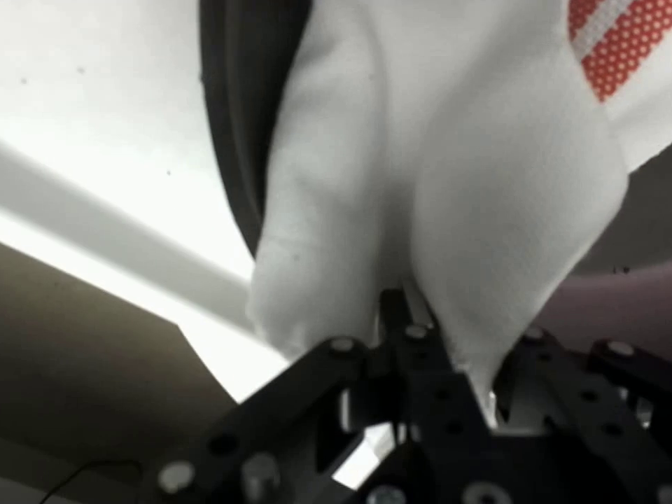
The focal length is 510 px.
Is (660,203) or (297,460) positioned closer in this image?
(297,460)

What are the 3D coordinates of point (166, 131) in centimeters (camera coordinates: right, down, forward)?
(-6.2, -4.4, 18.9)

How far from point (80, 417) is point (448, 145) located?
69.89 inches

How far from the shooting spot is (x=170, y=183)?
0.663 ft

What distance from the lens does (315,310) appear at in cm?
14.8

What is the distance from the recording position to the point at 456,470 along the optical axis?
0.248 ft

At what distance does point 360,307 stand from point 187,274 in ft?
0.34

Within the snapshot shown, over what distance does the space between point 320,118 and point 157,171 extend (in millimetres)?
86

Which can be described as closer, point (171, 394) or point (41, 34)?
point (41, 34)

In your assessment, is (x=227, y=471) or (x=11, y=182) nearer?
(x=227, y=471)

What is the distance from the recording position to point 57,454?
68.04 inches

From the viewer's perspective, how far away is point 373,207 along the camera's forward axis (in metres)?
0.15

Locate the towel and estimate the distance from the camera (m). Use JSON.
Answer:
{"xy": [493, 196], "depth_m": 0.127}

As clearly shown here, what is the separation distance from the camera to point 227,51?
0.425ft

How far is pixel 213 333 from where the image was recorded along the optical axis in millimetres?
234

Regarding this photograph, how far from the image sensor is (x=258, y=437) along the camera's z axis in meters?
0.09

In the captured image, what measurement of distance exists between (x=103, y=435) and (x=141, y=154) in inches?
69.25

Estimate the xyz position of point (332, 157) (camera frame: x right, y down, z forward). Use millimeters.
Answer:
(-1, -26, 143)
